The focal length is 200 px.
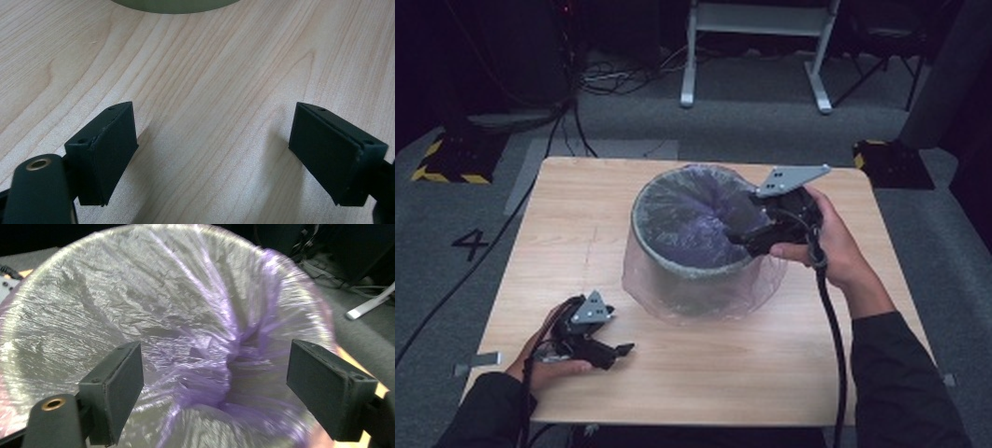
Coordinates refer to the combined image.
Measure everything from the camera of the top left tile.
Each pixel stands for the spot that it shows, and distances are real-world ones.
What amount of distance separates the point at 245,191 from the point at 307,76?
3.01 inches

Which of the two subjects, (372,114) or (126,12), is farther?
(126,12)

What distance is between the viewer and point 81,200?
6.6cm

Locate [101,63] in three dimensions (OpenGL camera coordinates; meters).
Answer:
(-0.059, 0.030, -0.124)

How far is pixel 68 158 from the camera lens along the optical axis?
0.200ft

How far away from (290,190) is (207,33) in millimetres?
104

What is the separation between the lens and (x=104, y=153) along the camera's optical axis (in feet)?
0.216

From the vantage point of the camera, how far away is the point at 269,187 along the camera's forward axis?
0.302ft

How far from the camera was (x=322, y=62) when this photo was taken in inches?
4.87

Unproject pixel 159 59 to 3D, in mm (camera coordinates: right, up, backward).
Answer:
(-23, 33, -125)

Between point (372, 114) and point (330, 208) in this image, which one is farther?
point (372, 114)

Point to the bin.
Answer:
(172, 5)

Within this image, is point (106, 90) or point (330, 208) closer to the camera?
point (330, 208)

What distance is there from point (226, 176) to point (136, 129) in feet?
0.168

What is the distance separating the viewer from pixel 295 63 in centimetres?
12.4

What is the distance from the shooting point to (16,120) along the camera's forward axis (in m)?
0.107

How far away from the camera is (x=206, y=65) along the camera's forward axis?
123 mm

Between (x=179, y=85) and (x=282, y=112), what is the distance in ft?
0.192
